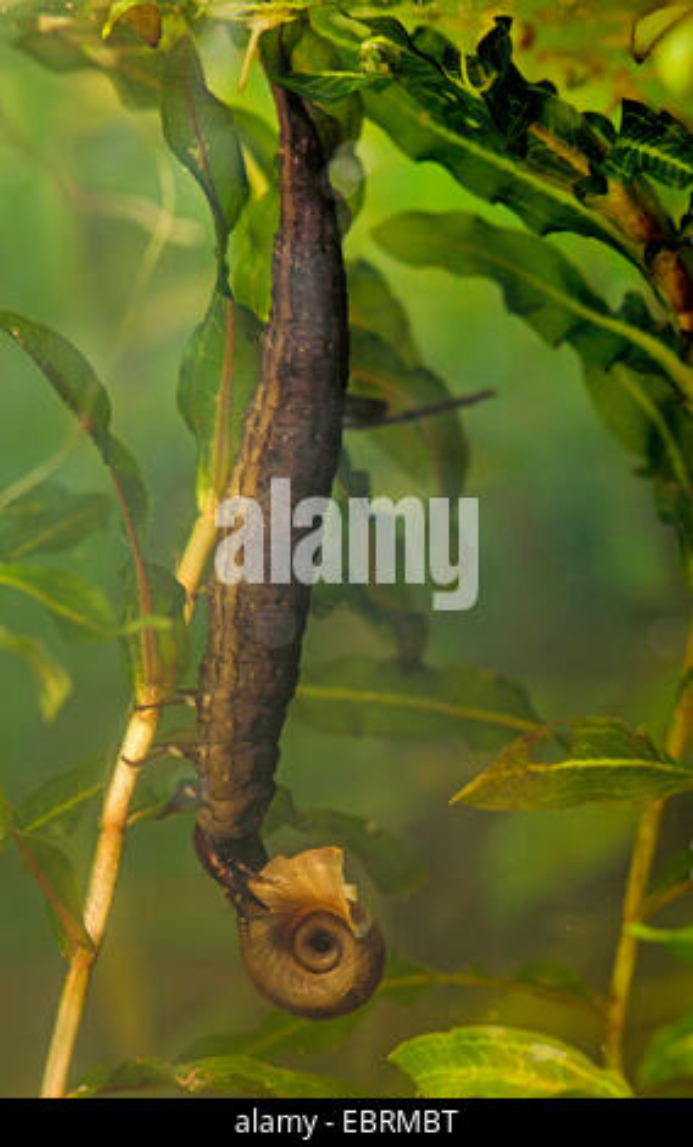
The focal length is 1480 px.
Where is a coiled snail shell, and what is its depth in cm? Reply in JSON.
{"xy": [311, 938], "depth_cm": 11.1}
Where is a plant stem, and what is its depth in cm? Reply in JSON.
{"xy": [115, 843], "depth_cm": 11.4}
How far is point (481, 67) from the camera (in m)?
0.108
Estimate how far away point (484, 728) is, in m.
0.115
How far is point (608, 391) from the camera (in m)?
0.116
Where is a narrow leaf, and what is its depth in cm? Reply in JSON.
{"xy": [215, 1079], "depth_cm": 11.3}
